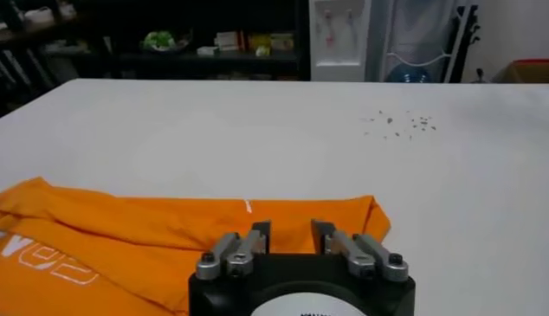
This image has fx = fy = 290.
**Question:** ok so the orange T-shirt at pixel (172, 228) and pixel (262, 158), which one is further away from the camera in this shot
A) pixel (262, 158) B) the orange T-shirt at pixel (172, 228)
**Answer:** A

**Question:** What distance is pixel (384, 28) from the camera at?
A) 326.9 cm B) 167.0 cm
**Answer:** B

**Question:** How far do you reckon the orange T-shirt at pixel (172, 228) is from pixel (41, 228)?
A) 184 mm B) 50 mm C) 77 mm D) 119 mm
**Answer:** A

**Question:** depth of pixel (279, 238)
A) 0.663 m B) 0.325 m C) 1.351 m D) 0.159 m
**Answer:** B

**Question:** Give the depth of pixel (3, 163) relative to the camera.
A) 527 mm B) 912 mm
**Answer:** A

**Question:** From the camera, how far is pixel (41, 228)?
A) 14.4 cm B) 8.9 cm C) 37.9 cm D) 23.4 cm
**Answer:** C

